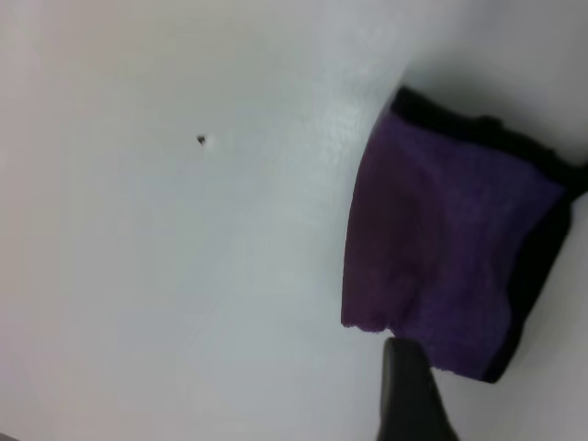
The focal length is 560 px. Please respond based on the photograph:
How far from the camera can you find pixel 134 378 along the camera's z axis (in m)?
0.333

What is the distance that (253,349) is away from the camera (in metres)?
0.312

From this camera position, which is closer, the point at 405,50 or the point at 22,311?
the point at 405,50

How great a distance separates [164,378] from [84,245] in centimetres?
9.1

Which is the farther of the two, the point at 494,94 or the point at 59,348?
the point at 59,348

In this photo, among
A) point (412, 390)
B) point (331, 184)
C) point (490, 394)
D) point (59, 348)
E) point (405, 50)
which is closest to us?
point (412, 390)

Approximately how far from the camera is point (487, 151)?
220 mm

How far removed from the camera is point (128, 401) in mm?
341

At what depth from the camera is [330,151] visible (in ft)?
0.845

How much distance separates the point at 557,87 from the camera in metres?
0.231

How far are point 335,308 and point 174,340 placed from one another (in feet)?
0.313

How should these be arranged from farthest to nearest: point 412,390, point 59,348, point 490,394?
point 59,348 → point 490,394 → point 412,390

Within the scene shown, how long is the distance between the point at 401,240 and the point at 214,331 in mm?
122

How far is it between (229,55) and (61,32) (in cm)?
7.7

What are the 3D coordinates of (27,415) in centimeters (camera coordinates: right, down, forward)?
(-16.6, 12.1, 35.8)

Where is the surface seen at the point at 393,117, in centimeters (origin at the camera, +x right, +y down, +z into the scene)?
(4.4, -4.6, 23.7)

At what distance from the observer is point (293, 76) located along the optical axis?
0.804ft

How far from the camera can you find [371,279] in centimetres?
25.9

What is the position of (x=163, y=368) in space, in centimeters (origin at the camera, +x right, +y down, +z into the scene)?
(-7.3, 8.4, 32.7)

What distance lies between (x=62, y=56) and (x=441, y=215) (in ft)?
0.605

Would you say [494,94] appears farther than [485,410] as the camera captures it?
No

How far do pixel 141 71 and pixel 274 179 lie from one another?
7.7 cm

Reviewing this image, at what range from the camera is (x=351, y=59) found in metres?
0.238
